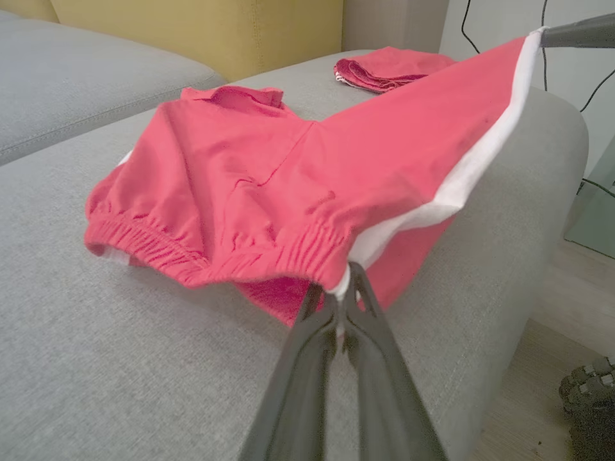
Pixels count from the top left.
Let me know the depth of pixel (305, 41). Around 0.729 metres.
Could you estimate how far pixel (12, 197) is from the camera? Around 0.287 metres.
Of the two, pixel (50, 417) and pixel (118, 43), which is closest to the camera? Pixel (50, 417).
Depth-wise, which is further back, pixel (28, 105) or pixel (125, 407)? Pixel (28, 105).
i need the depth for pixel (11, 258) Around 0.228 metres.
